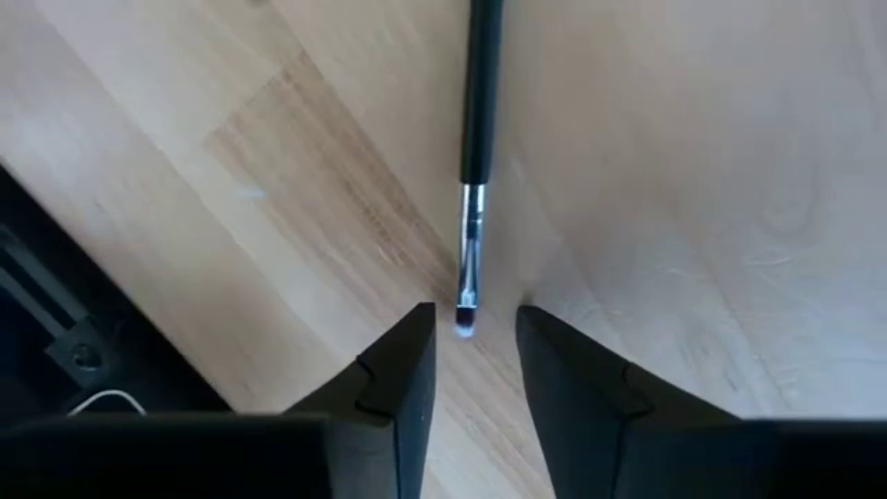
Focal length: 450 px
In the image seen by the wrist camera, must the arm shift upward or downward to aim at the brush at (x=476, y=165)? Answer in a sentence.
Answer:
To face the brush at (x=476, y=165) head-on, the arm should shift in its camera frame up.
Guess how far the brush at (x=476, y=165) is from the lens. Answer in a sentence.
Answer:
The z-distance from the camera to the brush at (x=476, y=165) is 3.5 in.
